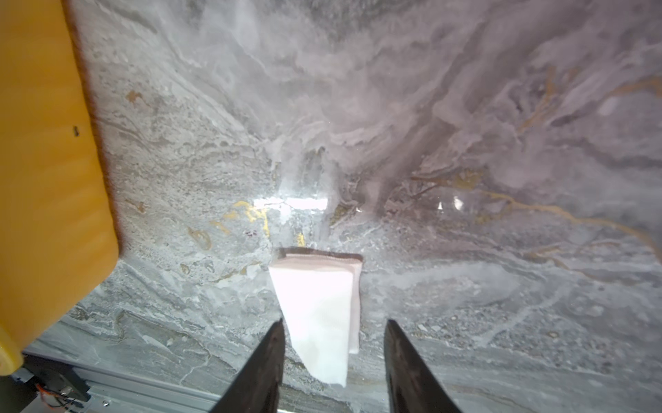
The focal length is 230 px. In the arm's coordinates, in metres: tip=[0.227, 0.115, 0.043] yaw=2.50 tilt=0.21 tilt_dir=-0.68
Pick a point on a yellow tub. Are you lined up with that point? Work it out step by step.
Yellow tub: pixel (58, 240)
Where the gripper would land: (344, 282)
Error right in the image ≈ -0.135 m
Error up in the image ≈ 0.022 m
Image right, in the arm's axes = (cos(yaw), sin(yaw)) = (cos(2.50), sin(2.50)) = (-0.801, 0.598)
Image up, in the arm's axes = (-sin(yaw), cos(yaw)) = (-0.598, -0.801)
Move = error right * image right + error up * image up = -0.135 * (-0.801, 0.598) + 0.022 * (-0.598, -0.801) = (0.095, -0.098) m
Target = tip + move = (0.227, 0.115) + (0.095, -0.098) = (0.322, 0.017) m
Length of the move = sqrt(0.095^2 + (-0.098)^2) = 0.136 m
Lined up (within 0.02 m)? 0.136 >= 0.02, so no
